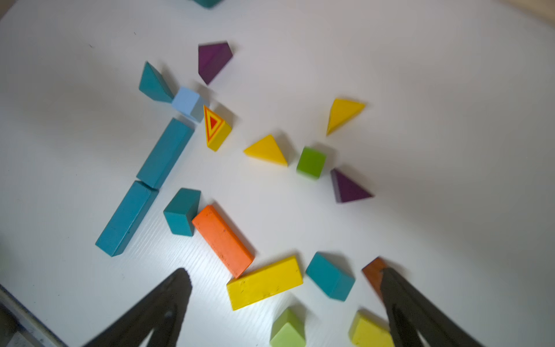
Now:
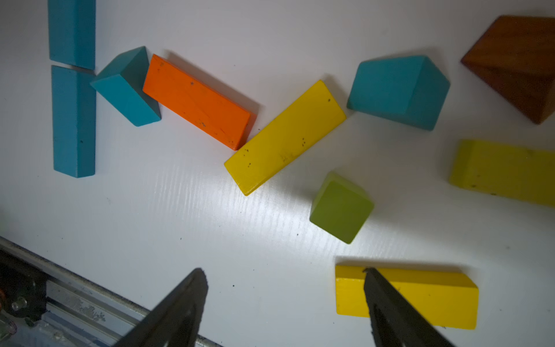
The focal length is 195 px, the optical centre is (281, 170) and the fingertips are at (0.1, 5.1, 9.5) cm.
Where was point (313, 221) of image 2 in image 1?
[271, 344]
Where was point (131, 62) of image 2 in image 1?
[192, 203]
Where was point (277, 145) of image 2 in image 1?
[262, 285]
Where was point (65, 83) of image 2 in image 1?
[139, 195]
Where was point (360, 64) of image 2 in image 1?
[316, 253]
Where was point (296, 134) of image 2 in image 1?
[275, 282]
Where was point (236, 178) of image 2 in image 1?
[231, 296]
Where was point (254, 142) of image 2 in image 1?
[250, 278]
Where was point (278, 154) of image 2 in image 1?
[261, 290]
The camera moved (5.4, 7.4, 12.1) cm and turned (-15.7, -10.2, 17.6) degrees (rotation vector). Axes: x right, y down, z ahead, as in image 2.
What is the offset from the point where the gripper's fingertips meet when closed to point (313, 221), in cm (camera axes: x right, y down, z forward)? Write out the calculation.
Same point in image 1: (271, 344)
Lens distortion: small, but non-square pixels can throw off triangulation
Depth ~ 13.0 cm
Right of the camera ~ 2.2 cm
Down from the camera ~ 3.2 cm
Offset = (right, down, depth) - fingertips = (2.2, 3.2, 13.0) - (0.1, 5.1, 9.5) = (2.1, -1.9, 3.5) cm
Would the fingertips close on that exact spot? no
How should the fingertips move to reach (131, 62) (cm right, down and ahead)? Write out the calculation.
Same point in image 1: (192, 203)
Lens distortion: small
Without the rotation = (192, 203) rotated by (15.7, 10.2, -17.6) degrees = (237, 168)
Disparity in x = 237 - 131 = 106 px
Pixels from centre = 237 - 281 = -44 px
Depth = (focal length * move right - pixels from centre * move ahead) / disparity = (195 * 5.4 - (-44) * 12.1) / 106 = (1053 - (-532.4)) / 106 = 1585.4 / 106 = 15.0 cm
Right of the camera ~ -11.6 cm
Down from the camera ~ -7.8 cm
Offset = (right, down, depth) - fingertips = (-11.6, -7.8, 15.0) - (0.1, 5.1, 9.5) = (-11.7, -12.9, 5.5) cm
Would the fingertips close on that exact spot? no
